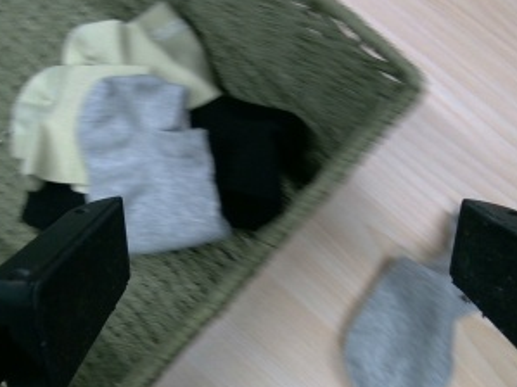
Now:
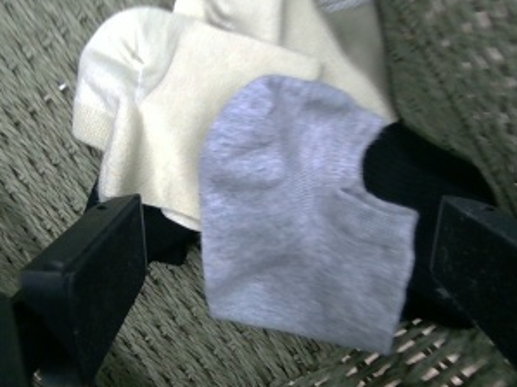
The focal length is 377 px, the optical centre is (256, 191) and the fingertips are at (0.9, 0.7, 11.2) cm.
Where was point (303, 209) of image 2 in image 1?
[148, 154]
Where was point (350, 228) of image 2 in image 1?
[169, 152]
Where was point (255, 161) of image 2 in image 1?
[107, 129]
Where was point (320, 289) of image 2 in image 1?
[172, 204]
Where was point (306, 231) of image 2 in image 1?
[151, 166]
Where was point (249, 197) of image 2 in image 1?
[115, 155]
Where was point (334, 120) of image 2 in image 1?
[155, 95]
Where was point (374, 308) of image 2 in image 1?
[201, 202]
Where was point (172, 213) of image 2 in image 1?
[77, 186]
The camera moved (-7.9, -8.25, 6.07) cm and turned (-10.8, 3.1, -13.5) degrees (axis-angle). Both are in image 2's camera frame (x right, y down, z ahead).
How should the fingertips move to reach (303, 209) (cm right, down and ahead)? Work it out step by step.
Same point in image 1: (148, 154)
Lens distortion: small
With the camera's turn undone = (148, 154) rotated by (10.8, -3.1, 13.5) degrees = (141, 51)
Shift in x = 141 − 303 = -162 px
Pixels from centre = 141 − 256 = -115 px
Depth = (focal length × move right − pixels from centre × move ahead) ÷ shift = (377 × (-7.9) − (-115) × 6.07) ÷ (-162) = (-2978.3 − (-698.05)) ÷ (-162) = -2280.25 ÷ (-162) = 14.1 cm
Right of the camera = (x − centre x) × depth ÷ focal length = (303 − 256) × 14.1 ÷ 377 = 1.8 cm
Down from the camera = (y − centre y) × depth ÷ focal length = (209 − 191) × 14.1 ÷ 377 = 0.7 cm
From the fingertips = (right, down, depth) − fingertips = (1.8, 0.7, 14.1) − (0.9, 0.7, 11.2) = (0.9, 0.0, 2.9) cm
Between the fingers? no
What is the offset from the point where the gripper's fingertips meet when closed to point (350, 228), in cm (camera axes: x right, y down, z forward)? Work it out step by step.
Same point in image 1: (169, 152)
Lens distortion: small
With the camera's turn undone = (169, 152) rotated by (10.8, -3.1, 13.5) degrees = (164, 54)
Shift in x = 164 − 350 = -186 px
Pixels from centre = 164 − 256 = -92 px
Depth = (focal length × move right − pixels from centre × move ahead) ÷ shift = (377 × (-7.9) − (-92) × 6.07) ÷ (-186) = (-2978.3 − (-558.44)) ÷ (-186) = -2419.86 ÷ (-186) = 13.0 cm
Right of the camera = (x − centre x) × depth ÷ focal length = (350 − 256) × 13.0 ÷ 377 = 3.2 cm
Down from the camera = (y − centre y) × depth ÷ focal length = (228 − 191) × 13.0 ÷ 377 = 1.3 cm
From the fingertips = (right, down, depth) − fingertips = (3.2, 1.3, 13.0) − (0.9, 0.7, 11.2) = (2.3, 0.6, 1.8) cm
Between the fingers? maybe
